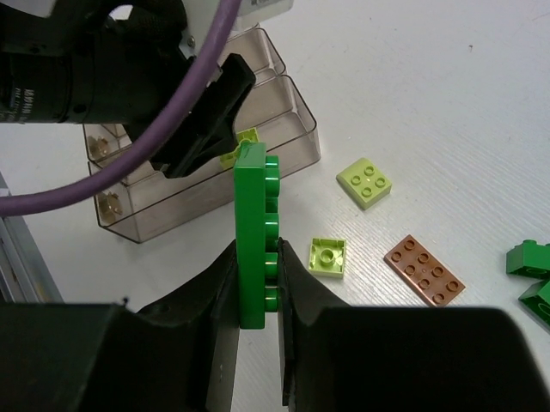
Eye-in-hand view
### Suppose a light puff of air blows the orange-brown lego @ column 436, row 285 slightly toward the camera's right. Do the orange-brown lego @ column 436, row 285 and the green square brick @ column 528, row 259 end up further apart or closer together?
Closer together

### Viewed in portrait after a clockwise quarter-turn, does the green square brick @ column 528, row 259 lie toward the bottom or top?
Bottom

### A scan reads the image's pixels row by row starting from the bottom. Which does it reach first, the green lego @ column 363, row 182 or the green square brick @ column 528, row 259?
The green square brick

